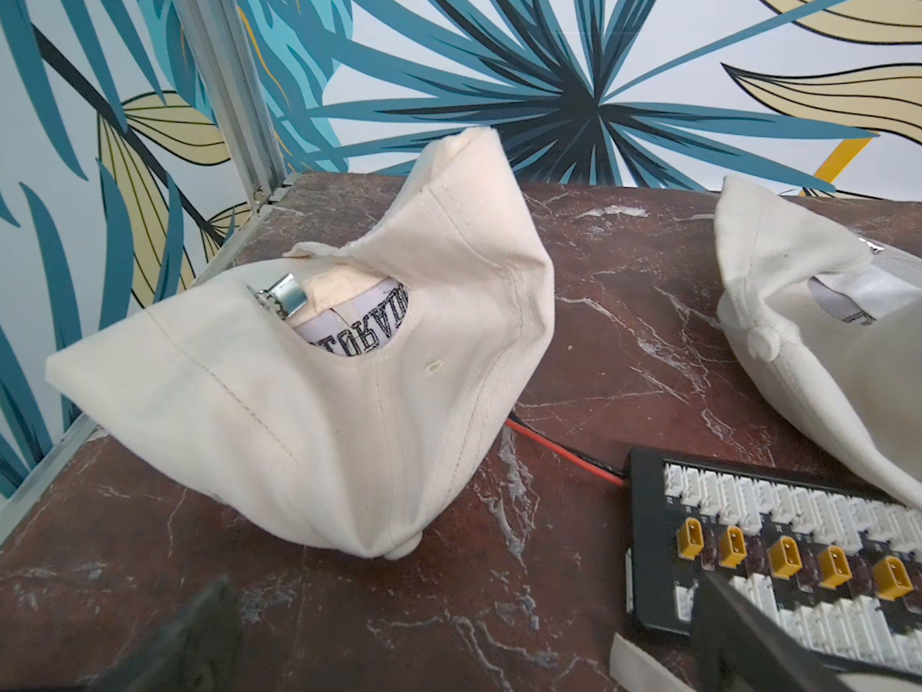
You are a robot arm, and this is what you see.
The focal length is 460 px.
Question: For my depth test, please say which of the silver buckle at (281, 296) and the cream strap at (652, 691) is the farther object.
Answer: silver buckle

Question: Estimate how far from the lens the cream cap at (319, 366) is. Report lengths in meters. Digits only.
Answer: 0.212

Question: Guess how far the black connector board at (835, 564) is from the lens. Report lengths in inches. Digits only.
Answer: 6.5

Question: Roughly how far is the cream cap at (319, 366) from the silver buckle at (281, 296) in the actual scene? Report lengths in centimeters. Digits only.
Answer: 5.0

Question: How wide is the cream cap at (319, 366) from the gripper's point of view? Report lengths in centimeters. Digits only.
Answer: 16.2

